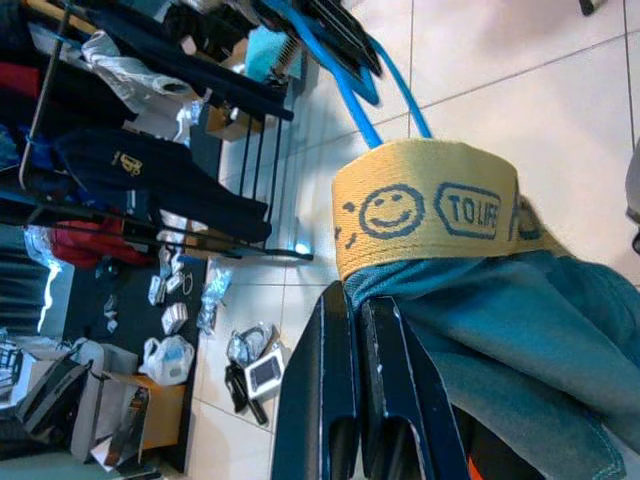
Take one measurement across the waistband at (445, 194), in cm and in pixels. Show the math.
Physical span ≈ 3.1 cm
Endpoints: (440, 141), (452, 257)
Apparent span = sqrt((452 - 440)^2 + (257 - 141)^2) = 117 px
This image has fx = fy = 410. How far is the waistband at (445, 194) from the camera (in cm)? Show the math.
Depth = focal length * physical span / apparent span = 410 * 3.1 / 117 = 10.9 cm
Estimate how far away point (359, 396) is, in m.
0.073
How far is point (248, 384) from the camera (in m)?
1.467
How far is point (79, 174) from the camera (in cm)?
105.8
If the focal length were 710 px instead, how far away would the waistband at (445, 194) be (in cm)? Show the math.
Depth = focal length * physical span / apparent span = 710 * 3.1 / 117 = 18.8 cm
